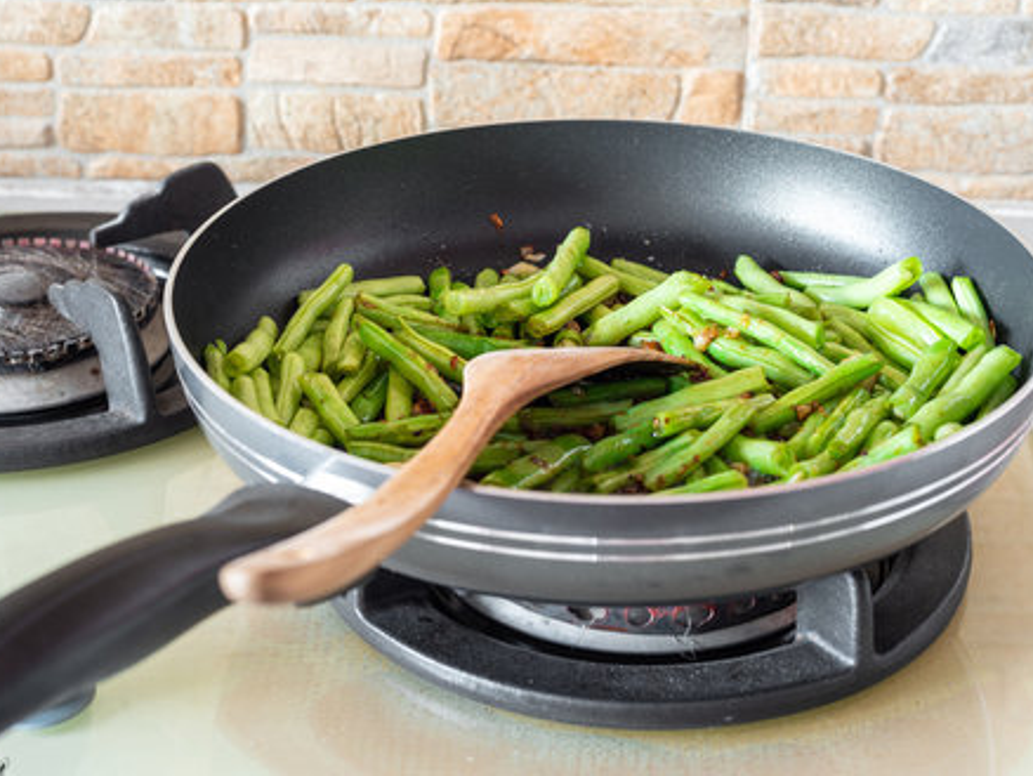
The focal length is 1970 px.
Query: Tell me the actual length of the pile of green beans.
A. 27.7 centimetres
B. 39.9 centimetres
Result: A
